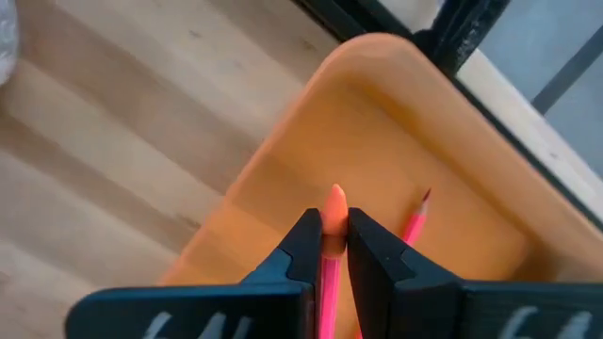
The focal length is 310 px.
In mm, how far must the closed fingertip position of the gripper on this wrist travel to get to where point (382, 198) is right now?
67

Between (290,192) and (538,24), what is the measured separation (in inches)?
30.36

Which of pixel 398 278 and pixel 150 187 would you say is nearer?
pixel 398 278

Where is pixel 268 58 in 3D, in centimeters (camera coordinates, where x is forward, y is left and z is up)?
(14.7, 1.9, 5.4)

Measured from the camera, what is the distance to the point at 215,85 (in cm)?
14.8

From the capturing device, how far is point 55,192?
6.07 inches

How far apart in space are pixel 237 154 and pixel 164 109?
0.042 metres

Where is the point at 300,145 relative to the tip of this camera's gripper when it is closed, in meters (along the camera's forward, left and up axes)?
(0.049, 0.014, 0.031)

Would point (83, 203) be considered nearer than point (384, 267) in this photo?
No

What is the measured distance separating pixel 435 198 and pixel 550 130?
2.87 inches

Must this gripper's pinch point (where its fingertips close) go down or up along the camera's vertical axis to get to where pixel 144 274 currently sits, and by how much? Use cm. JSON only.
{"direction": "down", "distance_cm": 4.0}

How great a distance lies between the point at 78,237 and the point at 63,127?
59mm

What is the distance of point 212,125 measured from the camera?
0.153 meters

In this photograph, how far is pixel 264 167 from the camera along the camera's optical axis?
0.160 m

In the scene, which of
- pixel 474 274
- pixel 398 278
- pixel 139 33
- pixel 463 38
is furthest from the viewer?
pixel 474 274

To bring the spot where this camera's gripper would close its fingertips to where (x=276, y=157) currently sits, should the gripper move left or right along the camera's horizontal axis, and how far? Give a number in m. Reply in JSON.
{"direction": "left", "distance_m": 0.027}

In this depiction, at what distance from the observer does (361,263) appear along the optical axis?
0.084 meters

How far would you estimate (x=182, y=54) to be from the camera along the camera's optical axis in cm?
14.4

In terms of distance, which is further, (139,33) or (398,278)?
(139,33)

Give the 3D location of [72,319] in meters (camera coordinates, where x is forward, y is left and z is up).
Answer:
(0.037, 0.029, -0.018)

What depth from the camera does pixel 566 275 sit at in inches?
6.64

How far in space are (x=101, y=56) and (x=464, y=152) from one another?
0.172 meters

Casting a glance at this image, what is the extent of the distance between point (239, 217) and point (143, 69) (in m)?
0.087

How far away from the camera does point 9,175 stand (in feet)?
0.493

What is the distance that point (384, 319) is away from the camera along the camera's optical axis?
68 millimetres

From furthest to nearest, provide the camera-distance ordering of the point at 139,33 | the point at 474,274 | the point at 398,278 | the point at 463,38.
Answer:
the point at 474,274, the point at 139,33, the point at 463,38, the point at 398,278

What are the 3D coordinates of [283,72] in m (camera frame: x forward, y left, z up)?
(0.150, 0.012, 0.048)
